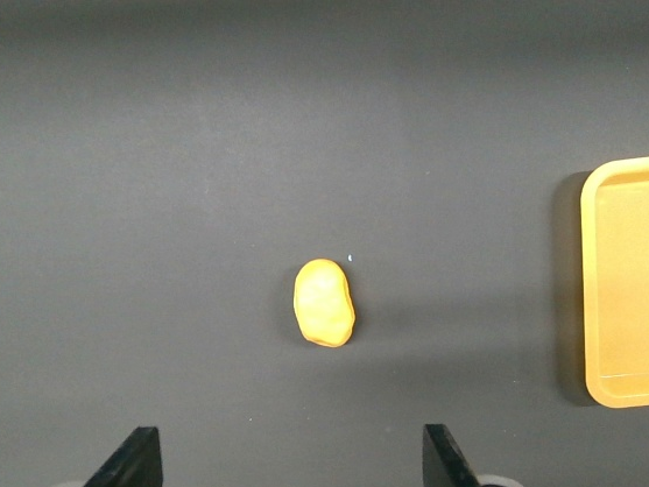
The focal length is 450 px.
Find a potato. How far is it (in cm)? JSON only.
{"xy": [324, 303], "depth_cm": 44.9}
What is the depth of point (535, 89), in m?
0.465
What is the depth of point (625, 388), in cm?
49.0
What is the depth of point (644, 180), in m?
0.463
